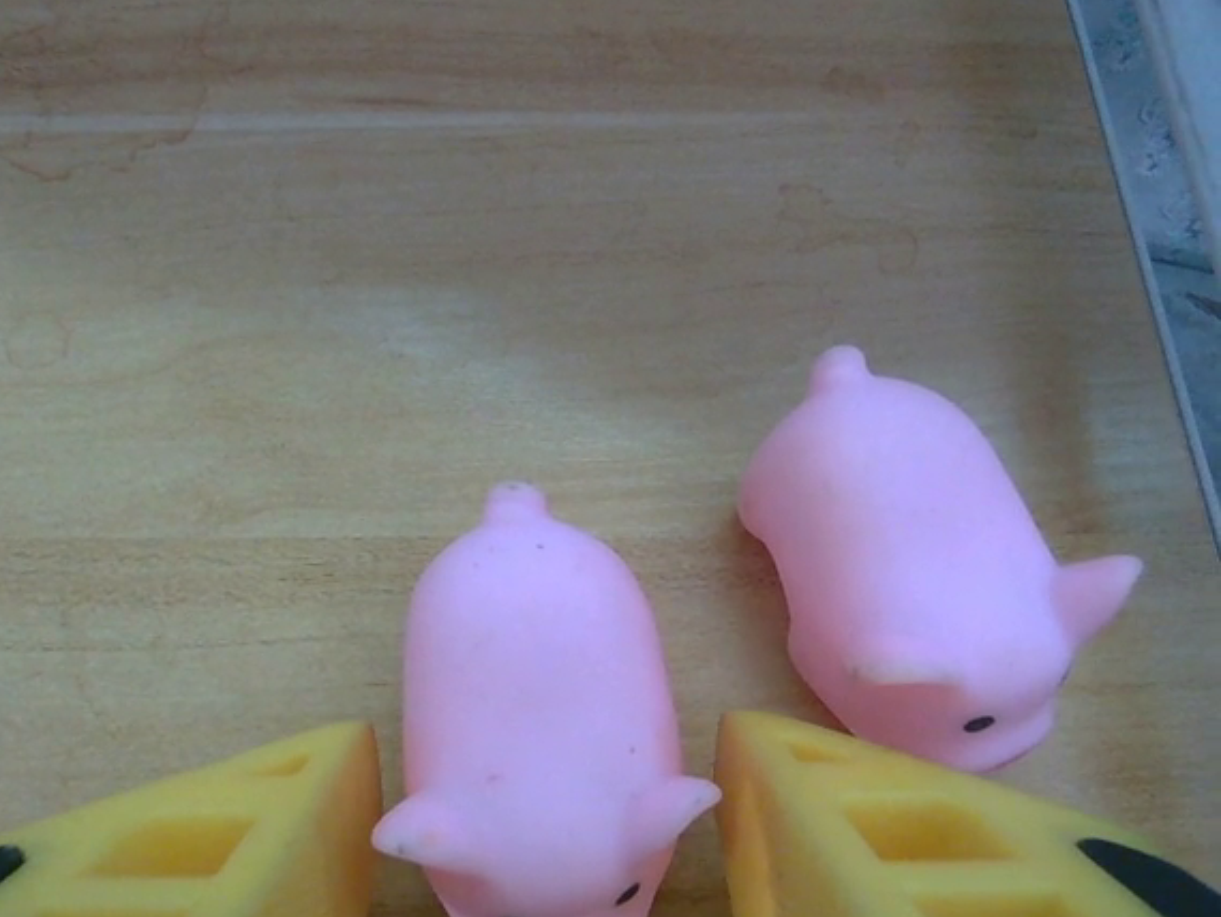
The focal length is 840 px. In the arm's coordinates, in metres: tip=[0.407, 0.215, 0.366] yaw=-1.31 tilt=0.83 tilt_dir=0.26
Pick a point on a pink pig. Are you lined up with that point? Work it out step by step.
Pink pig: at (536, 652)
Going straight down, the gripper lands at: (547, 754)
Offset right in the image ~ -0.001 m
Offset up in the image ~ 0.009 m
Image right, in the arm's axes = (cos(yaw), sin(yaw)) = (cos(-1.31), sin(-1.31)) = (0.258, -0.966)
Image up, in the arm's axes = (-sin(yaw), cos(yaw)) = (0.966, 0.258)
Move = offset right * image right + offset up * image up = -0.001 * (0.258, -0.966) + 0.009 * (0.966, 0.258) = (0.008, 0.003) m
Target = tip + move = (0.407, 0.215) + (0.008, 0.003) = (0.415, 0.218) m
Distance to move = sqrt(0.008**2 + 0.003**2) = 0.009 m
Lined up (within 0.02 m)? 0.009 < 0.02, so yes
